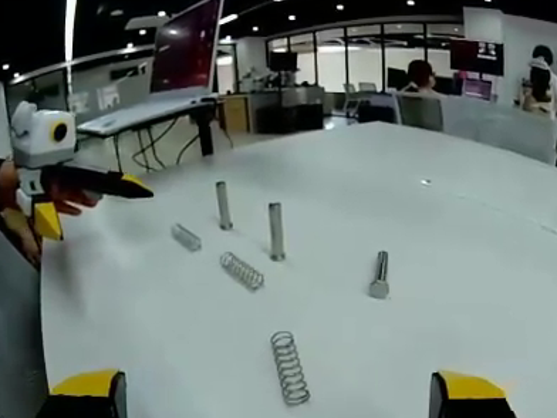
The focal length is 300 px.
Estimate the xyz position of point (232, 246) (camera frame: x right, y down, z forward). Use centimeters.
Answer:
(-5.0, 4.0, 32.3)

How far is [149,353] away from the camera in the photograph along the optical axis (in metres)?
0.187

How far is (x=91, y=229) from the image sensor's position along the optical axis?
15.48 inches

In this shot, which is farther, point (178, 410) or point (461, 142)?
point (461, 142)

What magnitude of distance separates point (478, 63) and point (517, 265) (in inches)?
121.77

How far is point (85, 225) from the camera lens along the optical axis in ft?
1.345

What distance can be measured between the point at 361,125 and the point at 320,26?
5.144 m

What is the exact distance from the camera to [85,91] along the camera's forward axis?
14.850ft

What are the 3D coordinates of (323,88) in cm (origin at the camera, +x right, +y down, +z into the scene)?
(86.2, -232.8, 545.5)

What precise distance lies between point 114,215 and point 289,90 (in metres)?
5.132

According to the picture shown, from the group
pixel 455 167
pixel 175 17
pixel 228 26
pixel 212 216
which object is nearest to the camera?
pixel 212 216

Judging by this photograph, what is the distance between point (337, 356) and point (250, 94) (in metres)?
5.232

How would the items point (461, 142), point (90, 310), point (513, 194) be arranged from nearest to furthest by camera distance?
1. point (90, 310)
2. point (513, 194)
3. point (461, 142)

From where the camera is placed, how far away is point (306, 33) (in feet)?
16.930

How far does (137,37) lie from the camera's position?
450.8cm

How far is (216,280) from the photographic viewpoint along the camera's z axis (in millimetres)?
267

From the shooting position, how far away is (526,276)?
231mm

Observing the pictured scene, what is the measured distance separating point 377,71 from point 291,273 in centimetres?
579.0

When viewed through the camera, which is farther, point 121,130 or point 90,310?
point 121,130

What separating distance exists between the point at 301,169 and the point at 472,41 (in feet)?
9.979

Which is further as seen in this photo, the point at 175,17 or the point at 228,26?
the point at 228,26

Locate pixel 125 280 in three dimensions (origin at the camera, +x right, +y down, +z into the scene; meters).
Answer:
(-0.155, 0.070, 0.272)

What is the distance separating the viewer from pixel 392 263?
275mm
